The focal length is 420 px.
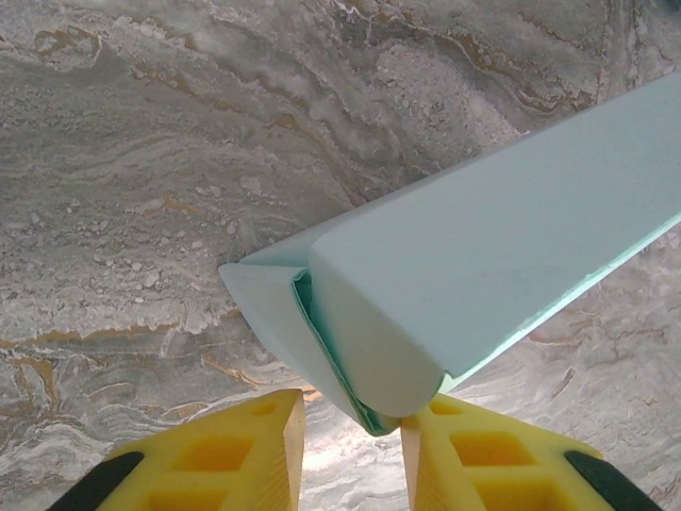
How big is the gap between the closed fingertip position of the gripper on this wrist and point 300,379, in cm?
10.2

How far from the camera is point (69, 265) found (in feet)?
0.512

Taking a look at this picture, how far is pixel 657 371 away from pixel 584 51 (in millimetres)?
228

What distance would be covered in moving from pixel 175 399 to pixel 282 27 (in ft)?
0.559

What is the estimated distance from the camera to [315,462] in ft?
0.634

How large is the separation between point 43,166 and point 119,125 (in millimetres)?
31

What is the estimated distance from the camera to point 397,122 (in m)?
0.214

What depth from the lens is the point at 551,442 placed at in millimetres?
66

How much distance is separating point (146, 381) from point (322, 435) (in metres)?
0.082

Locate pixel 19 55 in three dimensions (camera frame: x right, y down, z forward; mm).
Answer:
(-119, -73, 151)

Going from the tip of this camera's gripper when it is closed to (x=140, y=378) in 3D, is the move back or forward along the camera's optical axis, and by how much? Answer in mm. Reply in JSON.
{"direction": "forward", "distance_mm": 72}

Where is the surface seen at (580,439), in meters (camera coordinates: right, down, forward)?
(0.150, 0.117, 0.264)

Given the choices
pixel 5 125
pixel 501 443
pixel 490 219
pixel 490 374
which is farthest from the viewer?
pixel 490 374

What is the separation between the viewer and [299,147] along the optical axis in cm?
19.3

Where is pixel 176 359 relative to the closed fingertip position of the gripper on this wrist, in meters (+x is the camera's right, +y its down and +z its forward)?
(-0.071, 0.007, 0.077)

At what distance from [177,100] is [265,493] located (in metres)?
0.161

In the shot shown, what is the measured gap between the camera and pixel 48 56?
15.5 cm

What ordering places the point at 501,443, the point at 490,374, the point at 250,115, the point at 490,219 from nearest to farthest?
the point at 501,443, the point at 490,219, the point at 250,115, the point at 490,374

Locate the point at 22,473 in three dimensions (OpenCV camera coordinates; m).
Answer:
(-0.116, 0.078, 0.149)

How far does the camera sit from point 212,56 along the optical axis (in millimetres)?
178

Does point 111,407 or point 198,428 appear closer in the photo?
point 198,428

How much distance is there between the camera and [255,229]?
18.5 centimetres

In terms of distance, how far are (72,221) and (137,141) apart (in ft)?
0.131

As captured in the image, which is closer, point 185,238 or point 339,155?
point 185,238

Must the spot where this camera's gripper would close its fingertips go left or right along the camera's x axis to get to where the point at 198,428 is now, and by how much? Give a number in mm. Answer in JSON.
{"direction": "left", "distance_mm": 27}

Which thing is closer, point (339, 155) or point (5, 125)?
point (5, 125)

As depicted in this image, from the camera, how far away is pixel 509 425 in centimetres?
7.1
